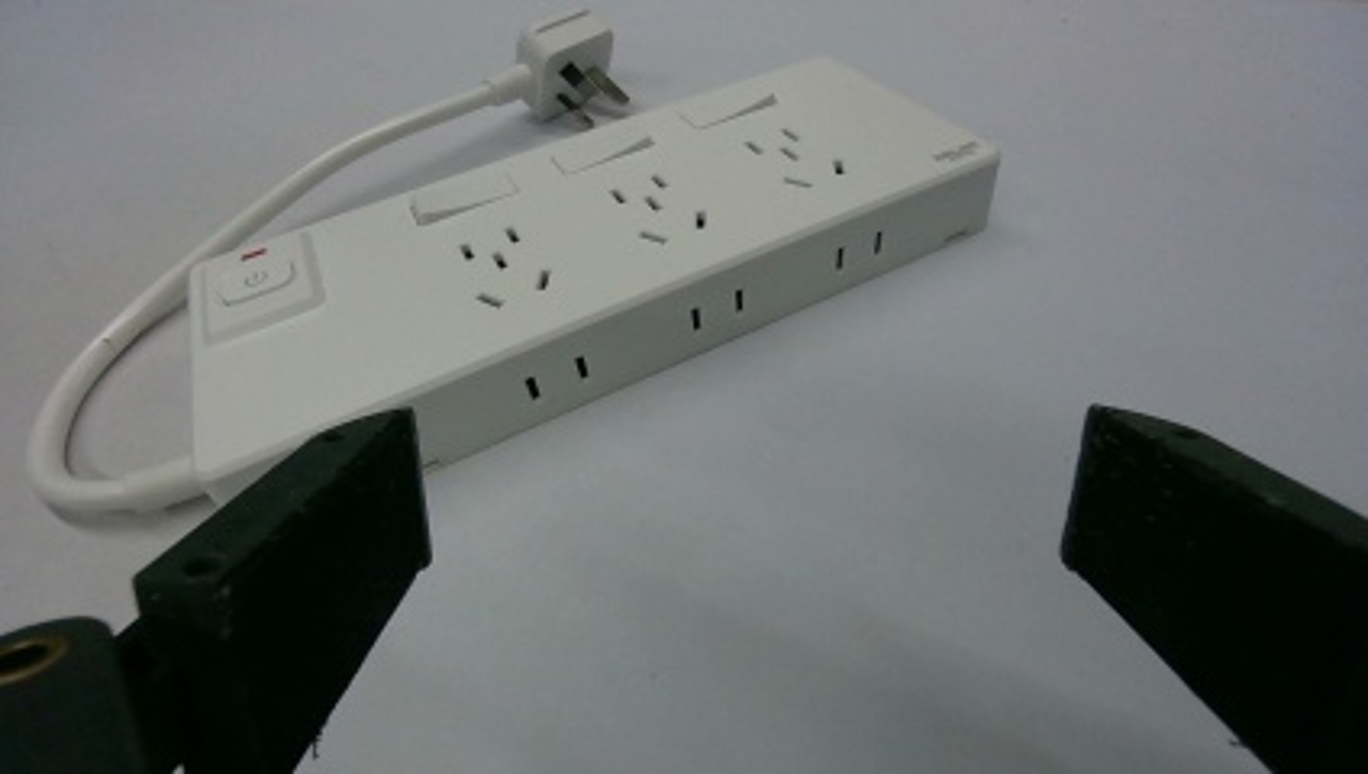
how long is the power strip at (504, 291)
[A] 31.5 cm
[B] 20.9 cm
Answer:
[B] 20.9 cm
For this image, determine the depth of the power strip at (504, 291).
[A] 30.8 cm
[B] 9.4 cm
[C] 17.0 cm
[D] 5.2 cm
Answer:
[C] 17.0 cm
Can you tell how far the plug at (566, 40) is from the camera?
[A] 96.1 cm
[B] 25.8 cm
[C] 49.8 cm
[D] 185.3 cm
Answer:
[B] 25.8 cm
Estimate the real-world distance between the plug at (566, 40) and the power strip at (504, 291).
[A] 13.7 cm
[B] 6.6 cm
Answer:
[A] 13.7 cm
